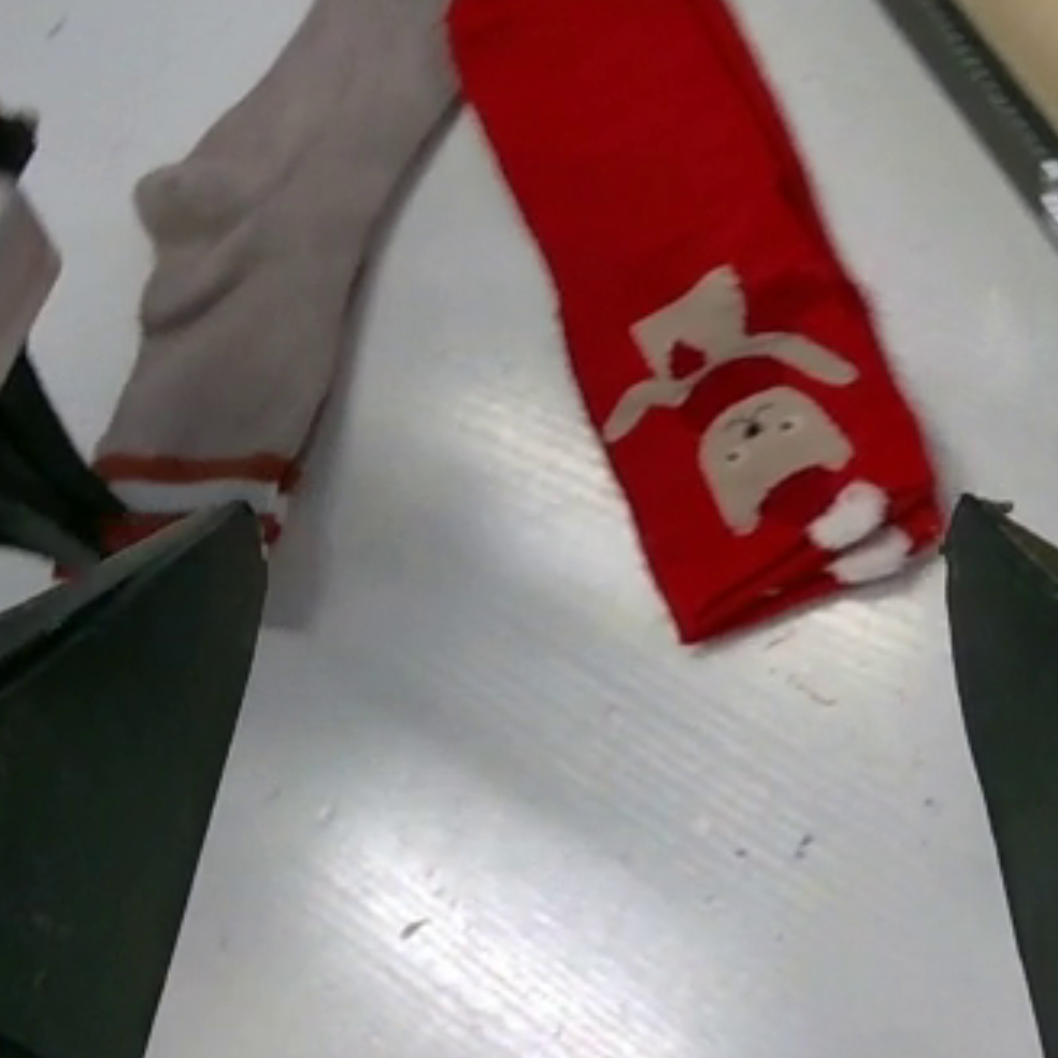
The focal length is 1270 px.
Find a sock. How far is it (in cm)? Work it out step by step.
Pixel: (762, 440)
Edges: (563, 315), (817, 213)
Span in the image = sqrt((817 - 563)**2 + (315 - 213)**2) = 274 px
True span ~ 8.2 cm
Distance from the camera = focal length * true span / span in the image = 1270 * 8.2 / 274 = 38.0 cm
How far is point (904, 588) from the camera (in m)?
0.333
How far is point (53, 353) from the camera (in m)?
0.454
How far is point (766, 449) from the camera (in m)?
0.348
